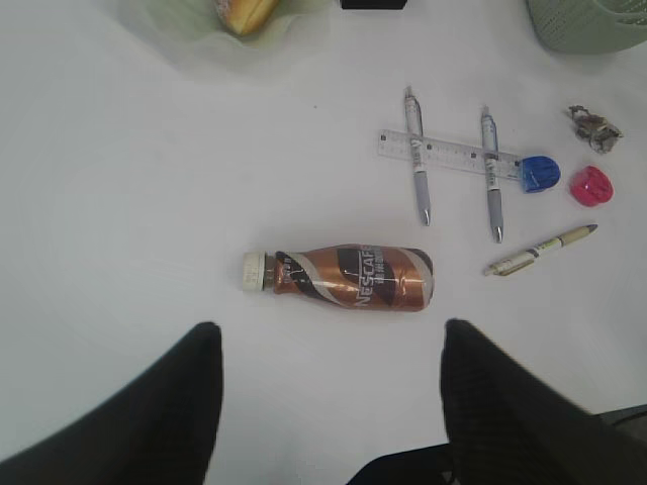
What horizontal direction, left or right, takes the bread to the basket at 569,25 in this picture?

Right.

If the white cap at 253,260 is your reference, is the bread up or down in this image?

Up.

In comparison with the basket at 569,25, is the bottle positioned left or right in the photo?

Left.

